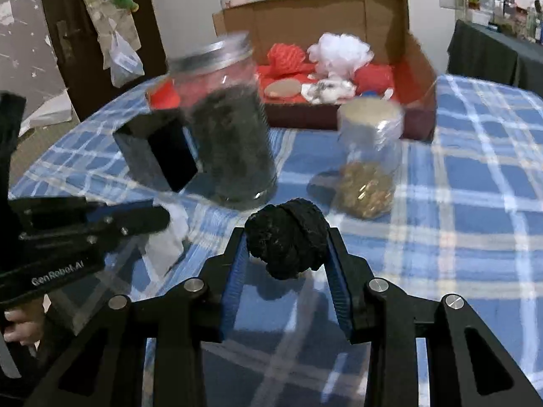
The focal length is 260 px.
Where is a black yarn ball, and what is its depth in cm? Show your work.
Pixel: (287, 236)
Opposite edges: (280, 204), (296, 276)
Apparent span = √((296 − 280)² + (276 − 204)²) = 74 px
Real span ≈ 3.4 cm
Distance = focal length × real span ÷ apparent span = 260 × 3.4 ÷ 74 = 11.9 cm
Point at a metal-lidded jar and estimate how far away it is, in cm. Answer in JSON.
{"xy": [217, 79], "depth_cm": 14.0}
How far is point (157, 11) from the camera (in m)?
1.40
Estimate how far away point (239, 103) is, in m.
0.16
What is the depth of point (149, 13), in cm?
136.3
